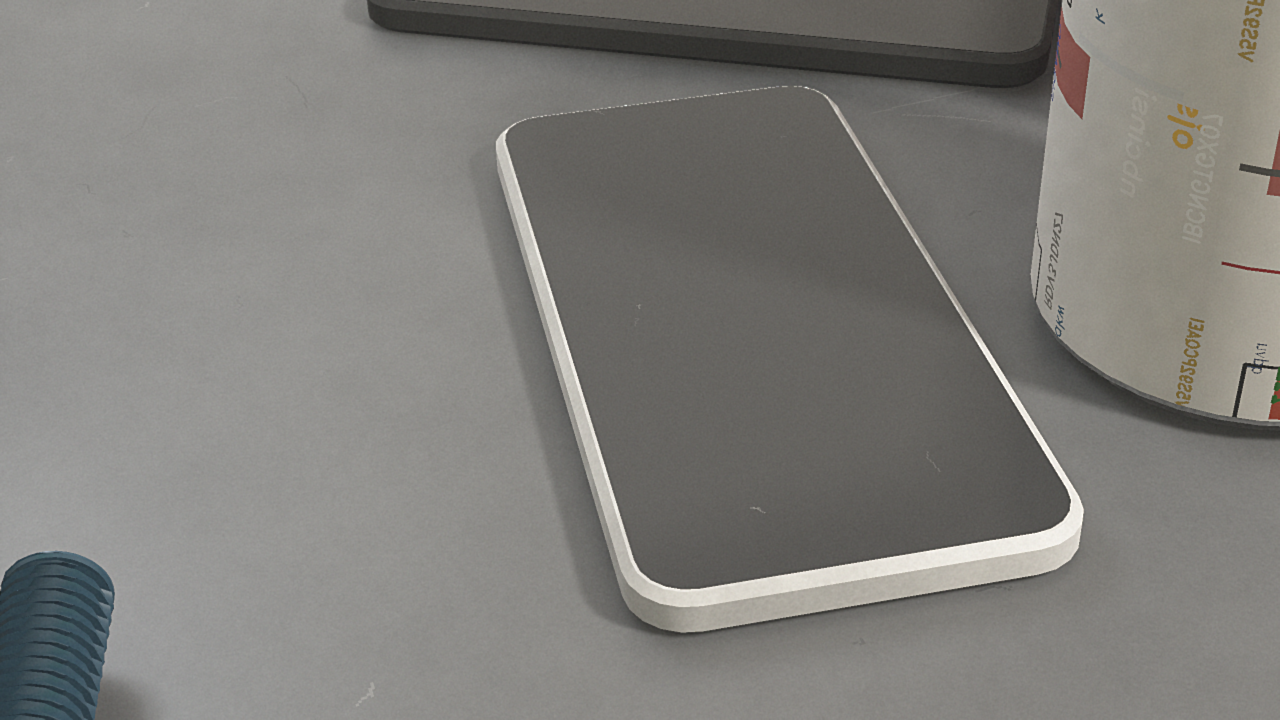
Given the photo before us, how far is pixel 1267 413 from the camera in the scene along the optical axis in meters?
0.297

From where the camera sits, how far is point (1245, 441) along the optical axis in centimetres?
30.2

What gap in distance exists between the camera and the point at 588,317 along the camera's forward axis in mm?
321

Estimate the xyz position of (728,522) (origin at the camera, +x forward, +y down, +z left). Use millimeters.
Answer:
(277, 24, -13)

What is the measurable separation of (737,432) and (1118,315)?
0.065 metres

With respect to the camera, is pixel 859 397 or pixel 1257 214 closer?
pixel 1257 214

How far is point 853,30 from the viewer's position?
0.406 metres

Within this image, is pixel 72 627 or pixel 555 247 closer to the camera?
pixel 72 627

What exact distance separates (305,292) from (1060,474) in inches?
5.62

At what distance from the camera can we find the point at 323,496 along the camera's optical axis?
297 millimetres

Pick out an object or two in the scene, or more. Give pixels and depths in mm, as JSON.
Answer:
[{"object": "phone", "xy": [769, 366], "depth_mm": 308}]

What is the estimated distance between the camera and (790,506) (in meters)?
0.279

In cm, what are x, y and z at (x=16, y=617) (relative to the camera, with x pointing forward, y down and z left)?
(25.0, 3.4, 8.4)

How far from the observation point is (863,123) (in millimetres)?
389

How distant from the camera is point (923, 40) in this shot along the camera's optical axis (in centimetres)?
40.1

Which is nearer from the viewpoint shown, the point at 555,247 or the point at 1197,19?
the point at 1197,19

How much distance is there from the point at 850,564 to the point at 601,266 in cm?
8.8

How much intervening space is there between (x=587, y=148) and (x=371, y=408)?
0.080 metres
